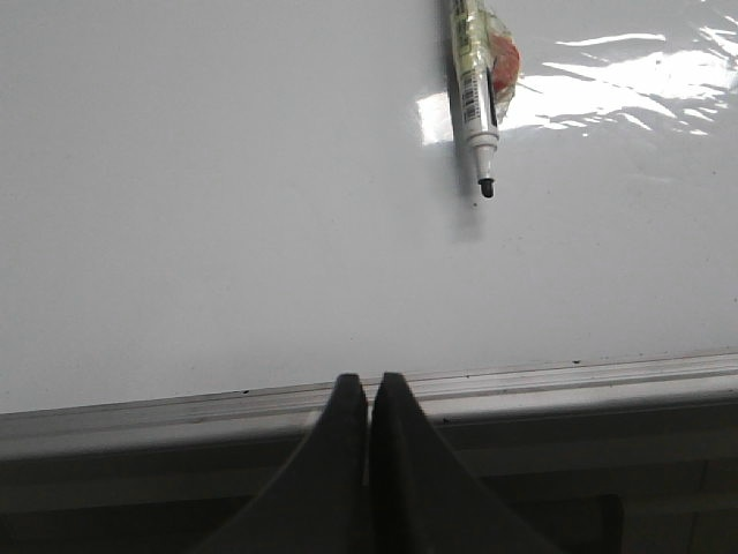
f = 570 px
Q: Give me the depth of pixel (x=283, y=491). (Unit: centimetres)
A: 7.3 centimetres
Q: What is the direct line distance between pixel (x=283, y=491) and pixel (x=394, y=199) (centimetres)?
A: 19.6 centimetres
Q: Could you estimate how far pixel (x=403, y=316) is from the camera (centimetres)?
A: 24.5 centimetres
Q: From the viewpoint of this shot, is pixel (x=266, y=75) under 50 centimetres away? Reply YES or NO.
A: YES
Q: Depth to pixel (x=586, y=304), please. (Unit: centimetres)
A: 24.1 centimetres
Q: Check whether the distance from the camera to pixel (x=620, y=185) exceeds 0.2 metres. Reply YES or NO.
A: YES
